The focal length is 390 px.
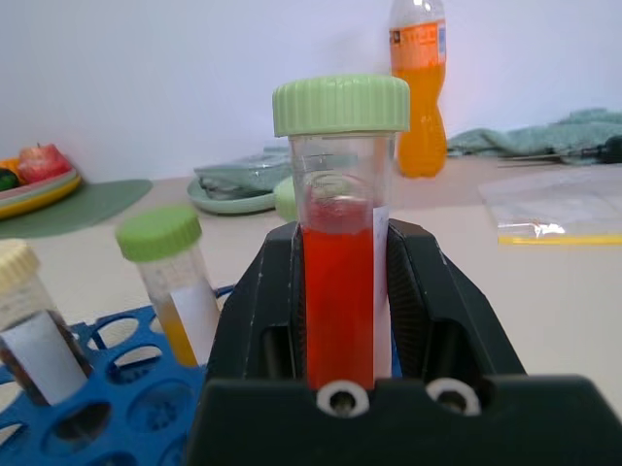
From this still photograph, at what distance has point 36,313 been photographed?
0.531ft

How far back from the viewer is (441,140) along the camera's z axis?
1.588 feet

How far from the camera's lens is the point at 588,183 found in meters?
0.41

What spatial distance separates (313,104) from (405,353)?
57mm

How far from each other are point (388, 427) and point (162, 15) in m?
0.65

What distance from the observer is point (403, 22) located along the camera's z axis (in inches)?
16.80

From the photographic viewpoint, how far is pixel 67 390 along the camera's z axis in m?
0.18

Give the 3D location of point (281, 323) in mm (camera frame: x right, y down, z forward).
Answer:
(-5, 16, 67)

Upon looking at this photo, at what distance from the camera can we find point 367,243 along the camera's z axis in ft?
0.31

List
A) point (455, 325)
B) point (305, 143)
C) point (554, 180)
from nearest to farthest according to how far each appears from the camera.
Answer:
point (455, 325)
point (305, 143)
point (554, 180)

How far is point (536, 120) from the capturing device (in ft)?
1.74

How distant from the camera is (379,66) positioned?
1.762 ft

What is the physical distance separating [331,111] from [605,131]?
532 mm

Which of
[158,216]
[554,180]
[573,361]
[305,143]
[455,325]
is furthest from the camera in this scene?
[554,180]

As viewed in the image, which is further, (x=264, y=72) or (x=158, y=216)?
(x=264, y=72)

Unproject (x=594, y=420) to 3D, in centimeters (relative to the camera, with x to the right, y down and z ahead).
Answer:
(3.9, 2.6, 5.2)

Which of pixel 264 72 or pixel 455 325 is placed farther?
pixel 264 72

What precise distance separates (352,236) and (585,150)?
1.624 ft

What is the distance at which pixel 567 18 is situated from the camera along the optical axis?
1.547ft

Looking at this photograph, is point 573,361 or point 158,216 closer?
point 158,216

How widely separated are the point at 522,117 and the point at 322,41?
0.980ft

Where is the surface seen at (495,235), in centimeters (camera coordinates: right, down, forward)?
(16.8, 0.3, 34.6)

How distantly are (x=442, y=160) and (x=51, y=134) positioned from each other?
670 millimetres
